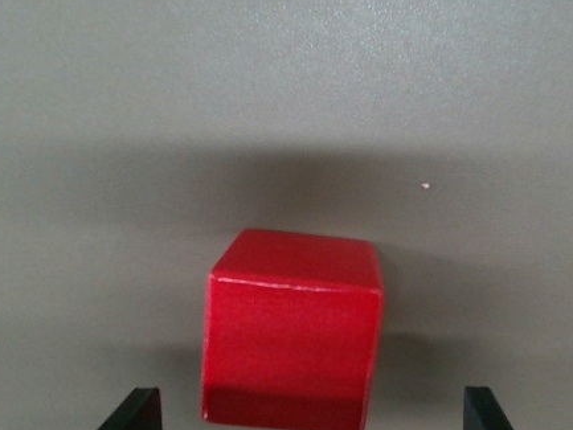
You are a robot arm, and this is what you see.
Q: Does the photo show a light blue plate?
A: no
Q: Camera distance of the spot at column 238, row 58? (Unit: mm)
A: 177 millimeters
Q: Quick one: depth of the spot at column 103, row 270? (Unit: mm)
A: 201 millimeters
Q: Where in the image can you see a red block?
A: column 291, row 328
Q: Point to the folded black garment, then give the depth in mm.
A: not in the image
